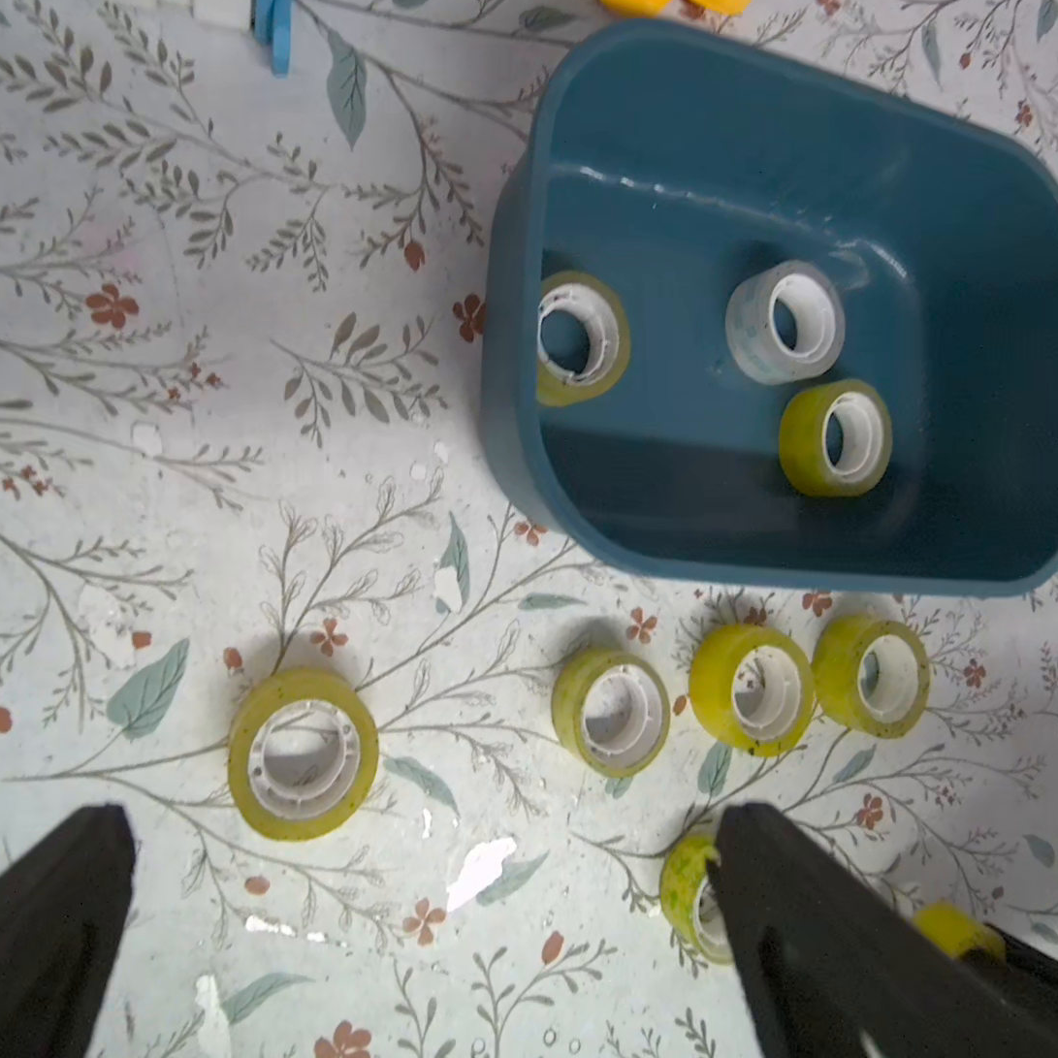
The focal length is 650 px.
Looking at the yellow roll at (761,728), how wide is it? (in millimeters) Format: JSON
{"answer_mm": 56}
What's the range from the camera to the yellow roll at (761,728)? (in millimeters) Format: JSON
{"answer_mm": 275}
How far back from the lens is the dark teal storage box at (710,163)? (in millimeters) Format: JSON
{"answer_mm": 270}
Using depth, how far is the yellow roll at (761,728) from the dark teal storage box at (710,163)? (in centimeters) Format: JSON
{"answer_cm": 22.3}
